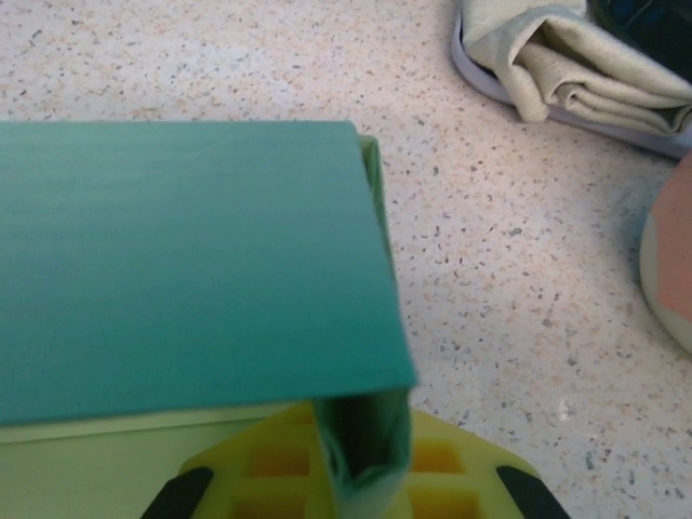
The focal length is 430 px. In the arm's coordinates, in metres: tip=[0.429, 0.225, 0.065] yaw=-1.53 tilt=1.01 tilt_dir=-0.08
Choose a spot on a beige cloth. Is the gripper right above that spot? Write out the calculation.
Beige cloth: at (551, 56)
Spot straight below the gripper: (324, 451)
Error right in the image: about 0.098 m
Error up in the image: about 0.166 m
Image right, in the arm's axes = (cos(yaw), sin(yaw)) = (cos(-1.53), sin(-1.53)) = (0.041, -0.999)
Image up, in the arm's axes = (-sin(yaw), cos(yaw)) = (0.999, 0.041)
Move = error right * image right + error up * image up = 0.098 * (0.041, -0.999) + 0.166 * (0.999, 0.041) = (0.170, -0.091) m
New position = tip + move = (0.429, 0.225) + (0.170, -0.091) = (0.599, 0.134) m
Distance to move = sqrt(0.170^2 + (-0.091)^2) = 0.193 m
Lined up (within 0.02 m)? 0.193 >= 0.02, so no
